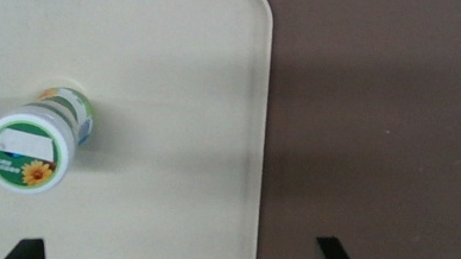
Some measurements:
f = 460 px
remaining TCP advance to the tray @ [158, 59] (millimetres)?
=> Roughly 212 millimetres.
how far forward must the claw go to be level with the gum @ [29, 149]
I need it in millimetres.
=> About 127 millimetres, forward only.
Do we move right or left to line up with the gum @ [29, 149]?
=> Looks like left.
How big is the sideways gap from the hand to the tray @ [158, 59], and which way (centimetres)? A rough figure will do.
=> It comes to 3 centimetres to the left.
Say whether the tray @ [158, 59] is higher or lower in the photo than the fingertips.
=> In the photo, the tray @ [158, 59] appears higher than the fingertips.
